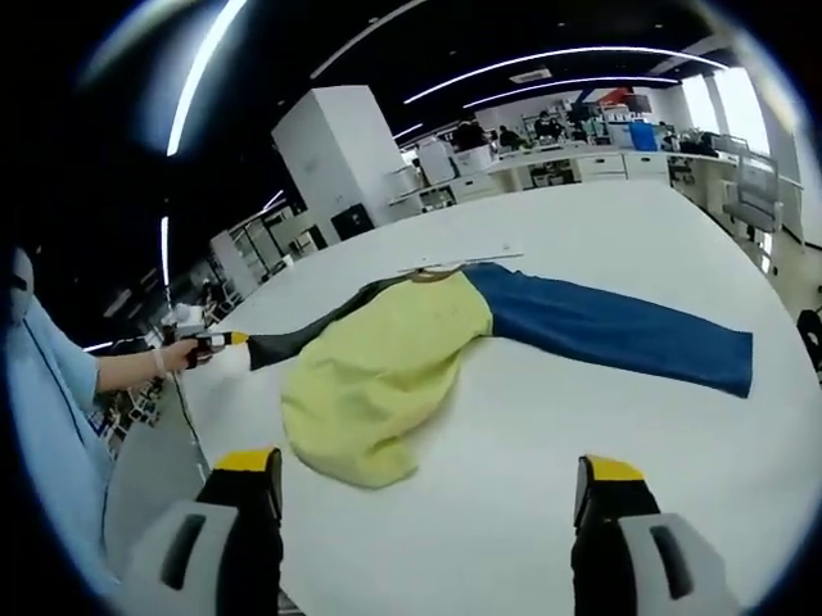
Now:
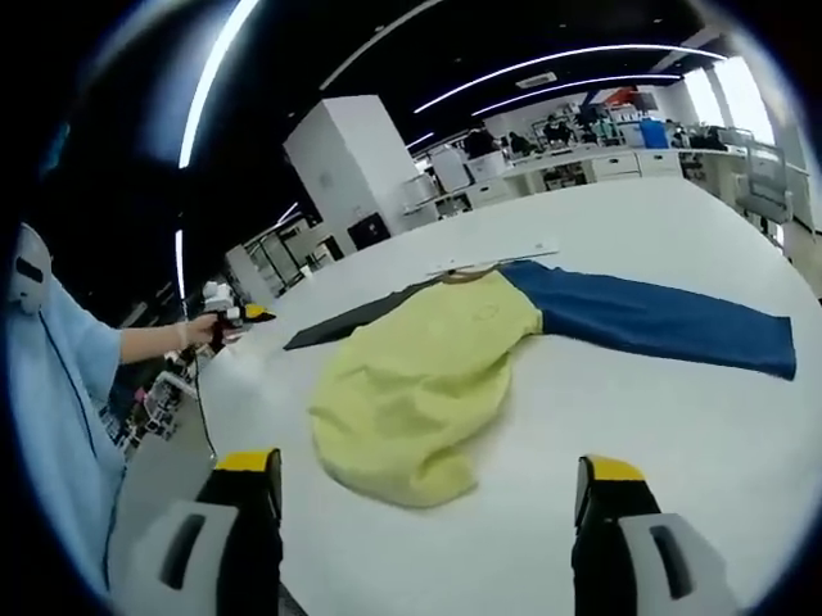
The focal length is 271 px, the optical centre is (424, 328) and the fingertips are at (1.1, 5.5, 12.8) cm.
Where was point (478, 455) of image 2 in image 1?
[418, 444]
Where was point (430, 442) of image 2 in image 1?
[379, 430]
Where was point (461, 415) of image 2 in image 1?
[407, 407]
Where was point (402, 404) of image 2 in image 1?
[359, 395]
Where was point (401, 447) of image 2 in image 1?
[355, 433]
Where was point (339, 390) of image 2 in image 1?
[308, 380]
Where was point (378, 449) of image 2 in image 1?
[336, 435]
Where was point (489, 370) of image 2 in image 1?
[439, 367]
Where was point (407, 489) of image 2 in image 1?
[356, 471]
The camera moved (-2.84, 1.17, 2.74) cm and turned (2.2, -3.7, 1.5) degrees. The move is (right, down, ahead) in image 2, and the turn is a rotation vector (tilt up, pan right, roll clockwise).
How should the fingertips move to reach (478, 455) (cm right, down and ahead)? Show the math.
In image 1: (418, 444)
Lens distortion: too large to triangulate
Depth by eye ≈ 20.0 cm
Right of the camera ≈ 4.4 cm
Down from the camera ≈ 10.3 cm
Offset = (right, down, depth) - fingertips = (4.4, 10.3, 20.0) - (1.1, 5.5, 12.8) = (3.3, 4.8, 7.2) cm
Between the fingers? no
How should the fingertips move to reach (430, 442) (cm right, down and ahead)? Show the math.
In image 1: (379, 430)
Lens distortion: too large to triangulate
Depth by eye ≈ 20.7 cm
Right of the camera ≈ 0.5 cm
Down from the camera ≈ 9.3 cm
Offset = (right, down, depth) - fingertips = (0.5, 9.3, 20.7) - (1.1, 5.5, 12.8) = (-0.6, 3.8, 7.9) cm
Between the fingers? no
